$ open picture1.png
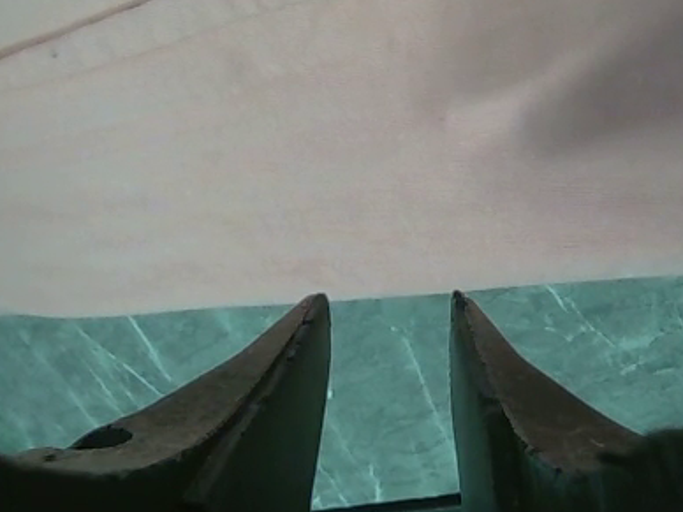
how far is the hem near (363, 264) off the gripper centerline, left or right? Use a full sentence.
The side offset from the fingertips to the hem near (363, 264) works out to 11 millimetres to the left.
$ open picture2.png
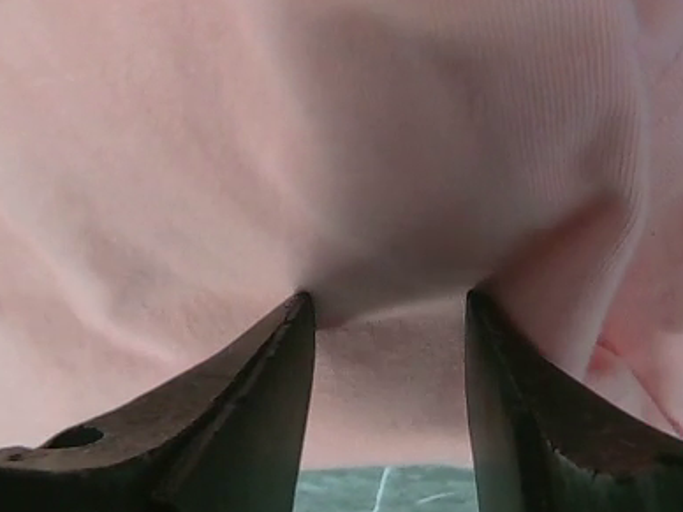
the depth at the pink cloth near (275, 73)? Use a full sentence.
Looking through the camera, the pink cloth near (275, 73) is about 117 millimetres away.
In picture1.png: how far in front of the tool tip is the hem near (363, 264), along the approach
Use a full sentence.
Ignoring sideways offset, the hem near (363, 264) is ahead of the fingertips along the approach axis by 51 millimetres.
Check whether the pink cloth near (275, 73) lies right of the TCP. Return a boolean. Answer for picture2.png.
False
